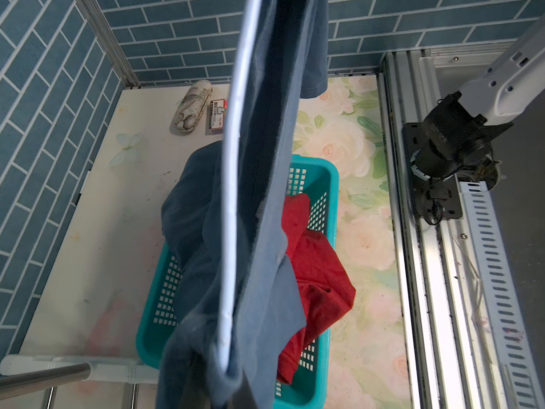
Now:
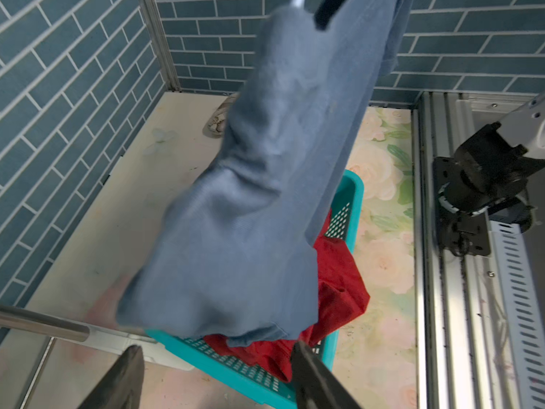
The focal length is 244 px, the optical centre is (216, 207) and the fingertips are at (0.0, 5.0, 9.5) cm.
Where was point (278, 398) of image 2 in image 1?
[280, 403]
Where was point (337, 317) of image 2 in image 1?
[327, 316]
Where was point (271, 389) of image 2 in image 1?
[274, 396]
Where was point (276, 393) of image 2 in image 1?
[279, 399]
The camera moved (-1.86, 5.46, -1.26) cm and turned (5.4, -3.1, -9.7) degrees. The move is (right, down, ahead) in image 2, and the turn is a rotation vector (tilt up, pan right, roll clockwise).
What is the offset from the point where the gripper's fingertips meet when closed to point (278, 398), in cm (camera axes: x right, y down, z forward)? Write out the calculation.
Match in image 1: (280, 403)
Lens distortion: small
Corrected for the turn = (280, 403) rotated by (-5.4, 3.1, 9.7) degrees = (261, 457)
Parallax in y = 457 - 398 = 59 px
Pixels from centre = 457 - 207 = 250 px
Depth = (focal length * move down - pixels from centre * move ahead) / parallax = (244 * 5.46 - 250 * (-1.26)) / 59 = (1332.24 - (-315)) / 59 = 1647.24 / 59 = 27.9 cm
Right of the camera ~ 7.1 cm
Down from the camera ~ 20.3 cm
Offset = (right, down, depth) - fingertips = (7.1, 20.3, 27.9) - (0.0, 5.0, 9.5) = (7.1, 15.3, 18.4) cm
Would the fingertips close on that exact spot? no
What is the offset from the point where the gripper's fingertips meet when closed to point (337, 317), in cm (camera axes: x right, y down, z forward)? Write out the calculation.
Match in image 1: (327, 316)
Lens distortion: small
Corrected for the turn = (327, 316) rotated by (-5.4, 3.1, 9.7) degrees = (326, 368)
Parallax in y = 368 - 317 = 51 px
Pixels from centre = 368 - 207 = 161 px
Depth = (focal length * move down - pixels from centre * move ahead) / parallax = (244 * 5.46 - 161 * (-1.26)) / 51 = (1332.24 - (-202.86)) / 51 = 1535.1 / 51 = 30.1 cm
Right of the camera ~ 14.9 cm
Down from the camera ~ 12.6 cm
Offset = (right, down, depth) - fingertips = (14.9, 12.6, 30.1) - (0.0, 5.0, 9.5) = (14.9, 7.6, 20.6) cm
Would the fingertips close on that exact spot? no
